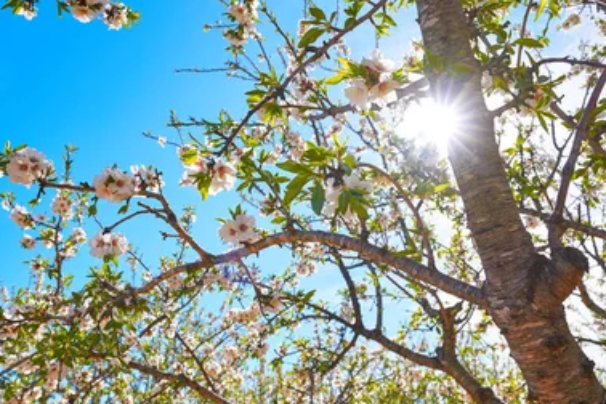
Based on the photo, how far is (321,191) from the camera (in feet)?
4.79

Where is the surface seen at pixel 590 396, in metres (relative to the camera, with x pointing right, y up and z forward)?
(0.84, -0.57, 1.33)

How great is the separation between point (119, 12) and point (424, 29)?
6.73 feet

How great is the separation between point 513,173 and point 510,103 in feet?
4.81

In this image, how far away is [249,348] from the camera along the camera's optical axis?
14.0 feet

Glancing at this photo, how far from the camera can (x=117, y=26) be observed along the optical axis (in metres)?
2.91

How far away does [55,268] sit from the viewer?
3640mm

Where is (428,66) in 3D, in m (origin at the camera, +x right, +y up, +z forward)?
(0.41, 0.43, 1.53)

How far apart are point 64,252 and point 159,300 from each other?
1183mm

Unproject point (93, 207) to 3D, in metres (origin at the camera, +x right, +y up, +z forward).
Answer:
(-1.02, -0.03, 2.25)

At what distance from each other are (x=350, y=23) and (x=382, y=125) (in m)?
1.54

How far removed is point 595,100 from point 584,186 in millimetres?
2057

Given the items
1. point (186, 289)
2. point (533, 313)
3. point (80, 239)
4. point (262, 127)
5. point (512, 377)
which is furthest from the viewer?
point (512, 377)

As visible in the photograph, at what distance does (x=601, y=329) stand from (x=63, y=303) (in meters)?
5.67

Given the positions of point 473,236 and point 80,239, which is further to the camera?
point 80,239

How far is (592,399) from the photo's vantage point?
1.33 metres

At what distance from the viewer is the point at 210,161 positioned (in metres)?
2.03

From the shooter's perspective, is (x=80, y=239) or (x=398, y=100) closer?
(x=398, y=100)

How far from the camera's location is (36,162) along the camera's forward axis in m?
2.07

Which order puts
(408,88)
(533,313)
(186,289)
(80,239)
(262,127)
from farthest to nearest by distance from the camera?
(80,239) → (262,127) → (186,289) → (408,88) → (533,313)

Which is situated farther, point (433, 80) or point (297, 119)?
point (297, 119)

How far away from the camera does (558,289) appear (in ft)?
4.21

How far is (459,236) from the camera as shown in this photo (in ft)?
14.3
